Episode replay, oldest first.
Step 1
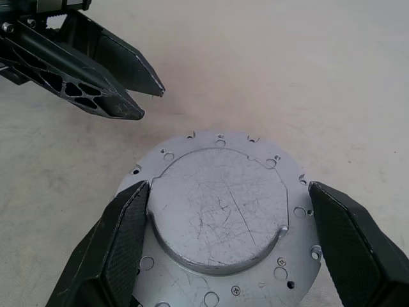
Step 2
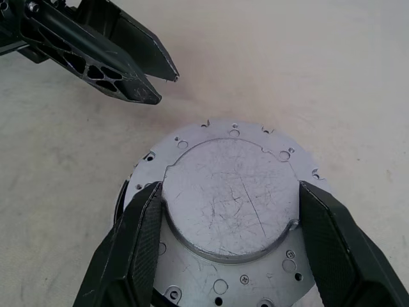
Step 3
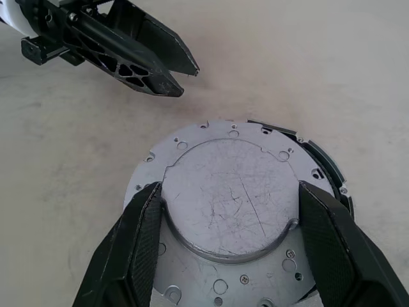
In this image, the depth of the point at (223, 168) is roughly eleven centimetres.
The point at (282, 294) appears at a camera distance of eight centimetres.
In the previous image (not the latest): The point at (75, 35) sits eleven centimetres from the camera.
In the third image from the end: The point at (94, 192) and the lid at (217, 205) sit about eight centimetres from each other.
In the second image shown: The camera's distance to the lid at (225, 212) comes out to nine centimetres.
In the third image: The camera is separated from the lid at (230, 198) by ten centimetres.
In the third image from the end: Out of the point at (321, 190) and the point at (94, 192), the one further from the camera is the point at (94, 192).
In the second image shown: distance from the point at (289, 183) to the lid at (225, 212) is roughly three centimetres
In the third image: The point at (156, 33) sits eighteen centimetres from the camera.
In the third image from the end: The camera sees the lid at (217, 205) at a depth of nine centimetres.
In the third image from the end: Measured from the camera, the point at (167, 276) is eight centimetres away.
